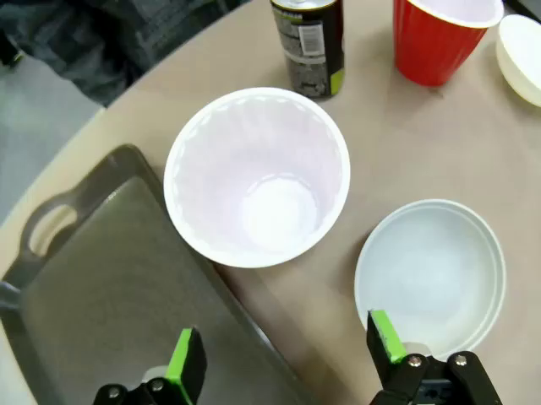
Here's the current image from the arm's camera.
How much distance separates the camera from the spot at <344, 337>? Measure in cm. About 23 cm.
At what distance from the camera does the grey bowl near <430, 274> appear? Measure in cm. About 24 cm.
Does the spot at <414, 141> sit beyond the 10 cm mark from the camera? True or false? True.
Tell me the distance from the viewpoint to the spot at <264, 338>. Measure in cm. About 23 cm.
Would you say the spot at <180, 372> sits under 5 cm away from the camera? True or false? False.
